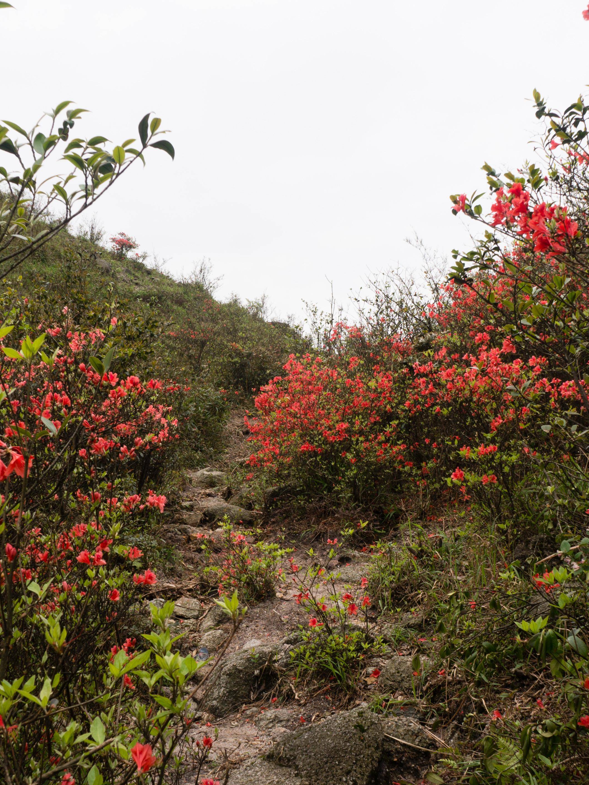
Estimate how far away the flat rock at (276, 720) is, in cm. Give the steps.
Edges: (255, 721), (298, 717)
Actual span ≈ 22.8 cm
Span in the image = √((298 − 255)² + (721 − 717)²) = 43 px
Focal length ≈ 600 px
Distance = focal length × actual span ÷ span in the image = 600 × 22.8 ÷ 43 = 318.1 cm
